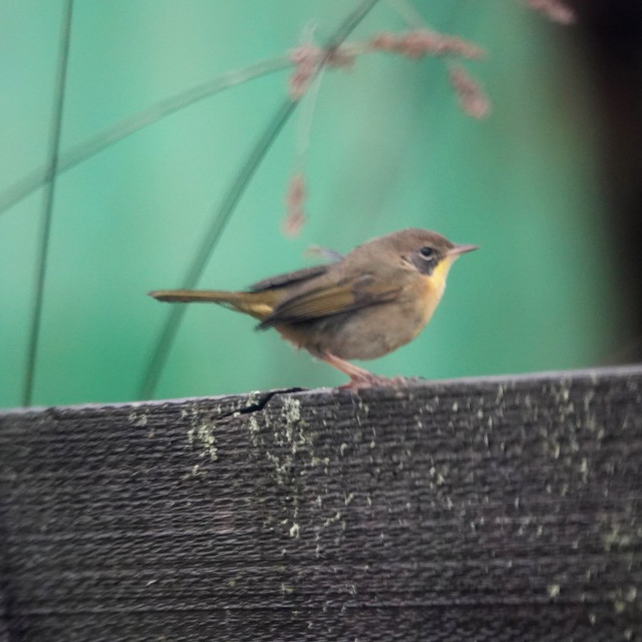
Q1. From the camera, how far is the common yellowthroat?
a. 20.3 in
b. 37.5 in
A1. a. 20.3 in

Q2. Please report the distance between the lens and the spot at pixel column 78, row 454.
a. 4.4 in
b. 7.8 in
c. 2.5 in
d. 13.6 in
A2. d. 13.6 in

Q3. I want to know how far the spot at pixel column 478, row 550 is from the camera.
a. 8.9 in
b. 12.8 in
c. 6.2 in
d. 18.4 in
A3. b. 12.8 in

Q4. what is distance of the spot at pixel column 631, row 236 to the camera
a. 30.6 in
b. 43.2 in
c. 15.4 in
d. 21.7 in
A4. d. 21.7 in

Q5. Please report the distance between the lens and the spot at pixel column 521, row 563.
a. 12.7 in
b. 3.2 in
c. 5.1 in
d. 8.0 in
A5. a. 12.7 in

Q6. What distance separates the common yellowthroat seen at column 349, row 300 from the spot at pixel column 521, row 563?
a. 17.6 in
b. 8.3 in
A6. b. 8.3 in

